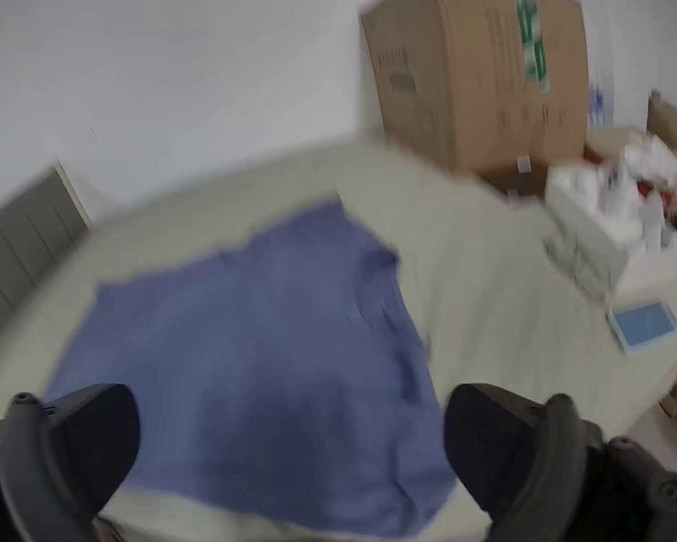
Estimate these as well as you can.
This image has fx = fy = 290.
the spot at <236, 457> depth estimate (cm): 26
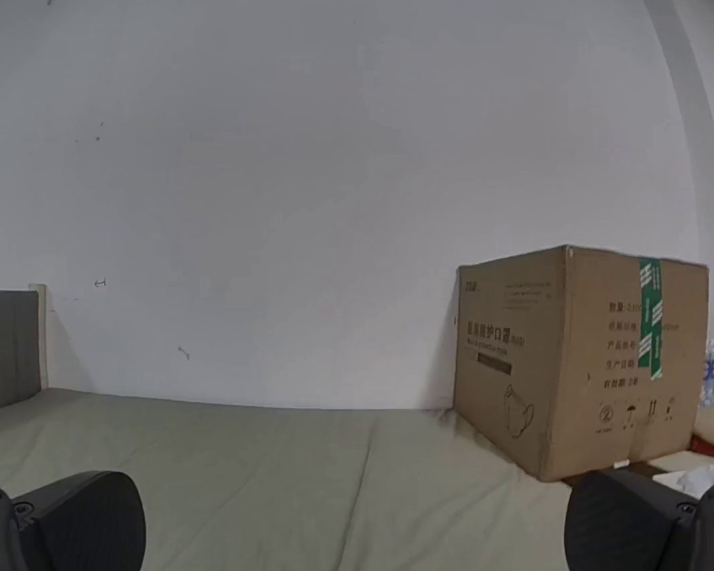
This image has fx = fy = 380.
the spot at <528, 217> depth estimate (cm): 131
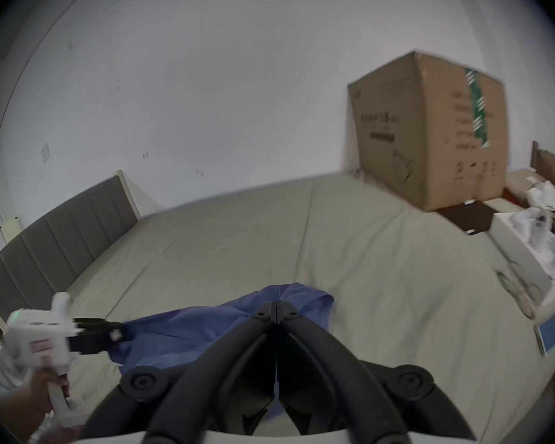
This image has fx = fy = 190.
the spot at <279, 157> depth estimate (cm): 101
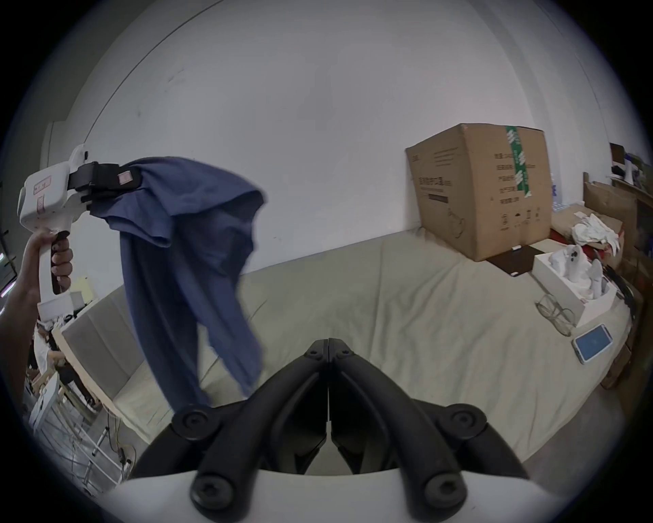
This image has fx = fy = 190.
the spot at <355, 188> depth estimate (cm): 109
